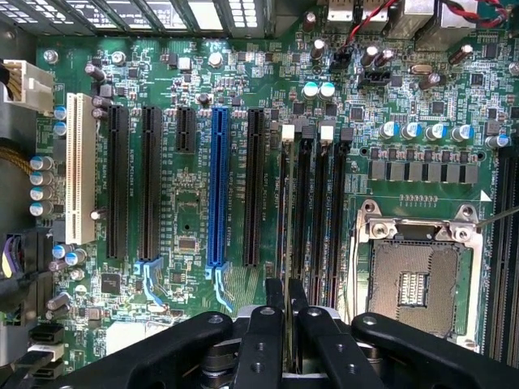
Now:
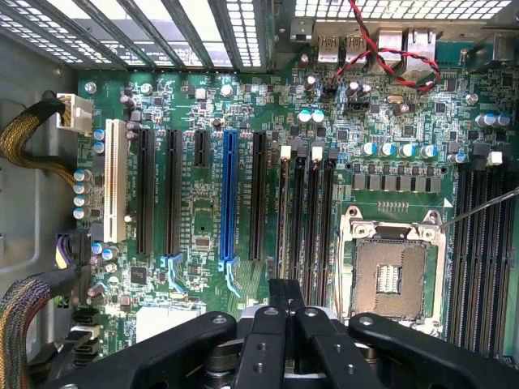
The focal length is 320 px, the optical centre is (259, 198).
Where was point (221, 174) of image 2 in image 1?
[209, 161]
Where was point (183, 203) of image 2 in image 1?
[164, 196]
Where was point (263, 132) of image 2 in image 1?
[261, 109]
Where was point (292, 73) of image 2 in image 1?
[295, 38]
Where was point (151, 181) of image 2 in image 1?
[124, 169]
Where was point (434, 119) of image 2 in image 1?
[469, 94]
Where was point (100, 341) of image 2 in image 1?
[65, 363]
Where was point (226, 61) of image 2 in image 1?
[215, 23]
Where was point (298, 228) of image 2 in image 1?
[303, 226]
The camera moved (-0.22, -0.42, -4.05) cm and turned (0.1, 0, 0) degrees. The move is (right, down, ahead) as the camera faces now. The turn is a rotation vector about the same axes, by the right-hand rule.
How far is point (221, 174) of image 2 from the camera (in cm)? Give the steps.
Same point in image 1: (209, 161)
Lens distortion: small
Corrected for the turn = (209, 161) rotated by (-0.1, 0, 0) degrees = (209, 162)
Disparity in x = 209 - 221 = -12 px
Pixels from centre = 209 - 259 = -50 px
Depth = (focal length * move right - pixels from centre * move ahead) / disparity = (320 * (-0.22) - (-50) * (-4.05)) / (-12) = (-70.4 - 202.5) / (-12) = -272.9 / (-12) = 22.7 cm
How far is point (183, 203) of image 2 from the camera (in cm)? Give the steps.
Same point in image 1: (164, 196)
Lens distortion: small
Corrected for the turn = (164, 196) rotated by (-0.1, 0, 0) degrees = (164, 197)
Disparity in x = 164 - 183 = -19 px
Pixels from centre = 164 - 259 = -95 px
Depth = (focal length * move right - pixels from centre * move ahead) / disparity = (320 * (-0.22) - (-95) * (-4.05)) / (-19) = (-70.4 - 384.75) / (-19) = -455.15 / (-19) = 24.0 cm
